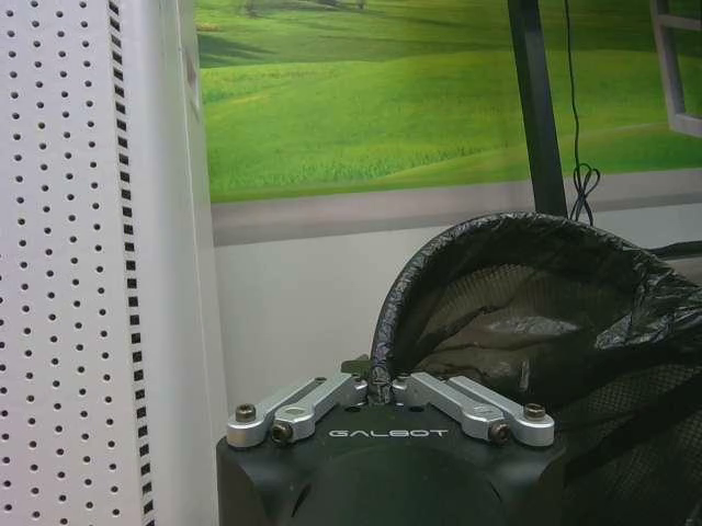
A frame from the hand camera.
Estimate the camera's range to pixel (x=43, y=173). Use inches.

About 12.5 in

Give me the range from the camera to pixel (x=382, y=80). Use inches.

About 35.3 in

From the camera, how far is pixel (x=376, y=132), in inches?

About 34.8 in

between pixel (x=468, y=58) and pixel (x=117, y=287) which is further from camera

Pixel (x=468, y=58)

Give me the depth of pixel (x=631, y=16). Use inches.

About 39.6 in

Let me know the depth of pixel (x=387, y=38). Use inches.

About 35.6 in

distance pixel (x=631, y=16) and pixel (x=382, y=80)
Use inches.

About 24.8 in

